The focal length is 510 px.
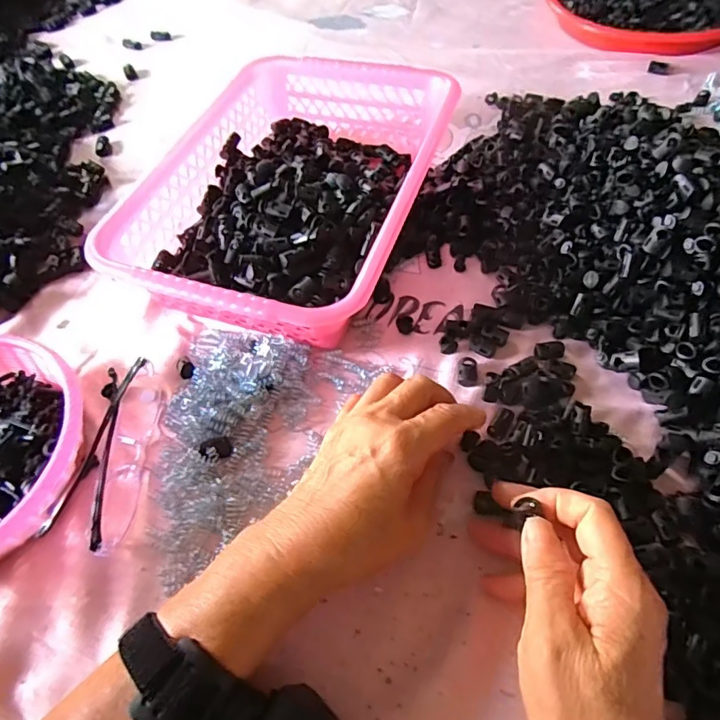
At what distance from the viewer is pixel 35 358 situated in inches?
14.39

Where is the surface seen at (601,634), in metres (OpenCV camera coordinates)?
(0.100, 0.114, 0.213)

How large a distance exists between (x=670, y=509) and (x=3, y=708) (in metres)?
0.391

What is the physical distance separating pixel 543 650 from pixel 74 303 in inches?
17.00

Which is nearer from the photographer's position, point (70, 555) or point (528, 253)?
point (70, 555)

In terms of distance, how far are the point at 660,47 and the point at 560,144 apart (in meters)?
0.274

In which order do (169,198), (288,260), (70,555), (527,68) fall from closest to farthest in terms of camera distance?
1. (70,555)
2. (288,260)
3. (169,198)
4. (527,68)

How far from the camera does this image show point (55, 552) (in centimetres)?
31.9

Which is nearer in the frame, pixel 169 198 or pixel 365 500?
pixel 365 500

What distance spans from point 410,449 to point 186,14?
78.9cm

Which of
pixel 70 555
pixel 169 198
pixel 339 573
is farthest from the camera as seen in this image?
pixel 169 198

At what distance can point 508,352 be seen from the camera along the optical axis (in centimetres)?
37.9

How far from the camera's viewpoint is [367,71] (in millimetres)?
482

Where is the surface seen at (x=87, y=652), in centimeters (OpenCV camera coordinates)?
(-15.3, 16.5, 28.7)

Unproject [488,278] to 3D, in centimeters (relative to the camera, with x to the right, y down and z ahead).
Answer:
(10.6, -6.8, 42.2)

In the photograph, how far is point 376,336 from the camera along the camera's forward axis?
0.397 meters

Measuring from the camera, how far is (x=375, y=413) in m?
0.288

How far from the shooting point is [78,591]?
0.305m

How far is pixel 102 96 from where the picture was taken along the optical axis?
61.8 cm

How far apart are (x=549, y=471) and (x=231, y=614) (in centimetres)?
19.9

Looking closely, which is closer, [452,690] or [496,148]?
[452,690]

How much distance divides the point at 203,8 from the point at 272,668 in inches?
33.93

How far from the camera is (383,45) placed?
64.5 centimetres
